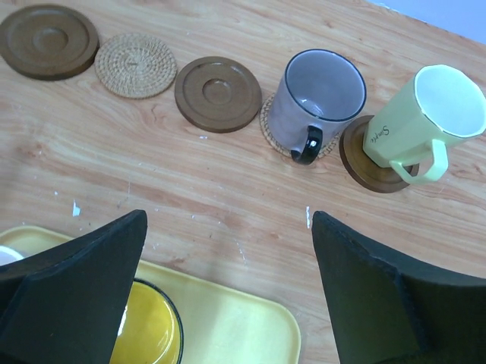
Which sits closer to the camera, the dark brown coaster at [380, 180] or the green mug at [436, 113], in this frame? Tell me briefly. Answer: Going with the green mug.
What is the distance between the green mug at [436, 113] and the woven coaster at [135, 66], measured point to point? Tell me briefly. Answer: That's roughly 13.6 inches.
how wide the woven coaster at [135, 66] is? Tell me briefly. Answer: Somewhere near 3.9 inches.
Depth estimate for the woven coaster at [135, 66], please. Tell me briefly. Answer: The depth is 14.5 inches.
